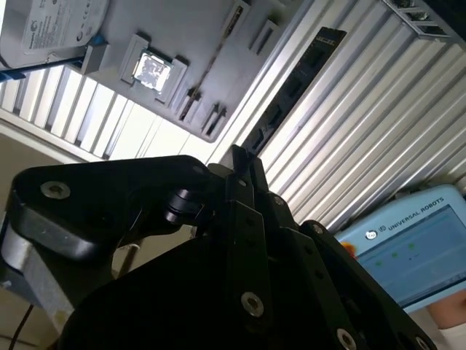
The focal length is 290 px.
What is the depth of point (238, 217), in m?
0.090
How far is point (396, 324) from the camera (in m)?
0.079
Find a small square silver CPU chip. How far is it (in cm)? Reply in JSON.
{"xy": [153, 69], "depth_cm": 31.7}
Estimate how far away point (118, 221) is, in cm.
7.3
